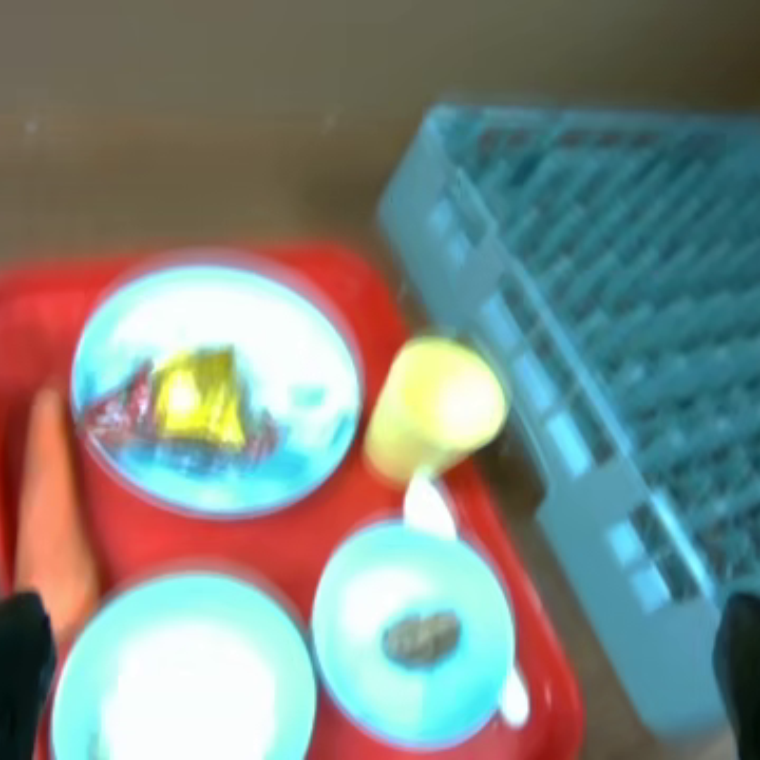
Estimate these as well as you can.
**From the camera's view, is it false that the carrot at <53, 560> is to the right of the gripper?**
yes

**If you were moving the carrot at <53, 560> instead, would you move it left or right, as the camera sees it, to put it dead centre?**
right

